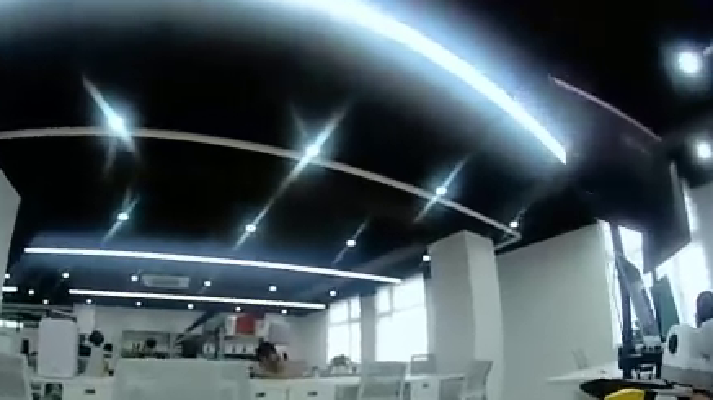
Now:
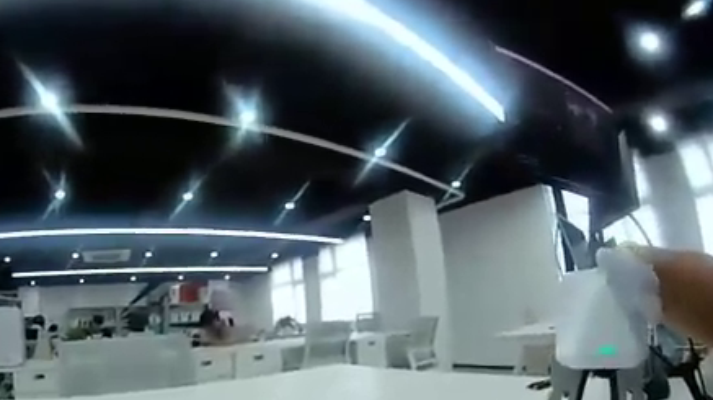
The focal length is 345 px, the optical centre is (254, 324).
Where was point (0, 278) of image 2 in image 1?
[57, 293]
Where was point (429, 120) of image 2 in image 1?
[488, 158]
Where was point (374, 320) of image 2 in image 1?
[429, 362]
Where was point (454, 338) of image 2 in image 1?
[506, 383]
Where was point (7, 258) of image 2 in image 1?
[65, 274]
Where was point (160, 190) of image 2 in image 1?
[222, 220]
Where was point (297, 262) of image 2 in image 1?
[355, 300]
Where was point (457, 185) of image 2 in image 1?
[515, 225]
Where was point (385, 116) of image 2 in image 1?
[446, 154]
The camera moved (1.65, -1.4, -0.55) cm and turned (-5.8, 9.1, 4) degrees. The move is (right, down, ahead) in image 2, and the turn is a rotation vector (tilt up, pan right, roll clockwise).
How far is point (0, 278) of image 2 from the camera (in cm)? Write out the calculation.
Match in image 1: (57, 293)
Lens distortion: too large to triangulate
Depth ≈ 472.6 cm
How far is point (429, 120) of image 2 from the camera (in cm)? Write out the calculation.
Match in image 1: (488, 158)
Lens distortion: too large to triangulate
Depth ≈ 270.3 cm
